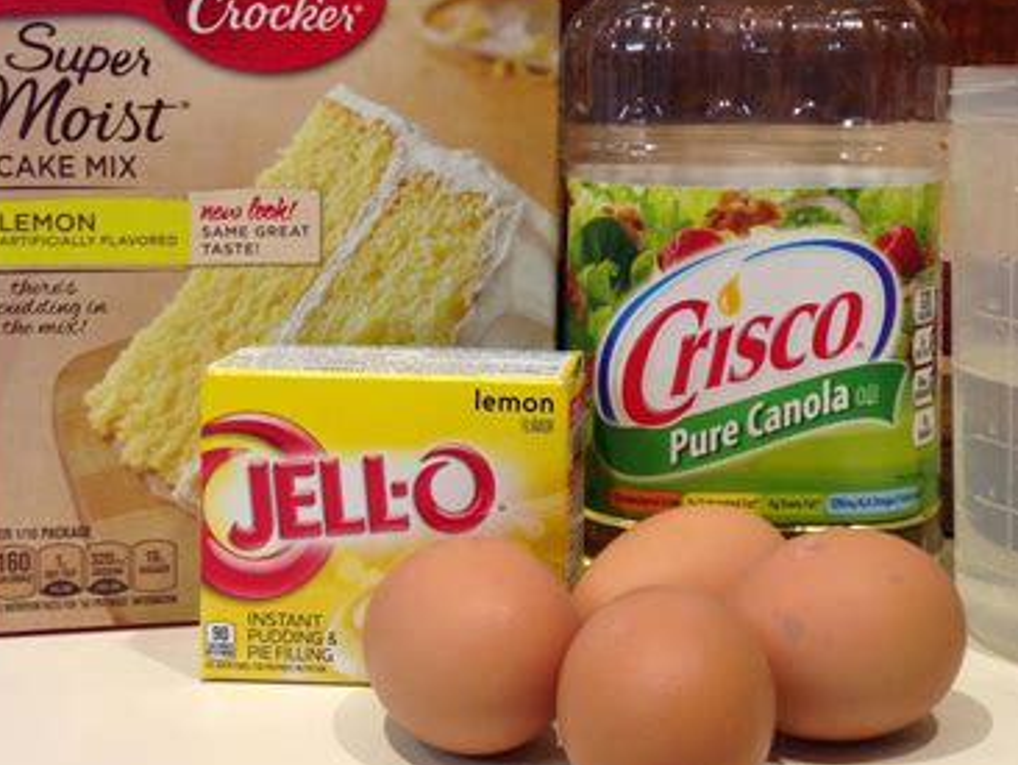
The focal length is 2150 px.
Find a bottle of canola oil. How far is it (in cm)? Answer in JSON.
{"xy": [763, 51], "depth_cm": 60.2}
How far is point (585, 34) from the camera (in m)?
0.601
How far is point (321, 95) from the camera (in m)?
0.538
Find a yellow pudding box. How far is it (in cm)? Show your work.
Position in the image: (368, 488)
Opposite edges: (201, 577), (582, 376)
Apparent size = sqrt((582 - 201)**2 + (577 - 376)**2) = 431 px
Physical size ~ 9.9 cm
Distance from the camera = focal length * physical size / apparent size = 2150 * 9.9 / 431 = 49.4 cm
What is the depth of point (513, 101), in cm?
54.8
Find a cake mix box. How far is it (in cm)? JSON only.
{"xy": [235, 187], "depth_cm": 53.2}
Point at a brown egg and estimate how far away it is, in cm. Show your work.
Position in the image: (855, 632)
Opposite edges: (755, 566), (944, 691)
Apparent size = sqrt((944 - 755)**2 + (691 - 566)**2) = 227 px
Physical size ~ 4.8 cm
Distance from the camera = focal length * physical size / apparent size = 2150 * 4.8 / 227 = 45.5 cm
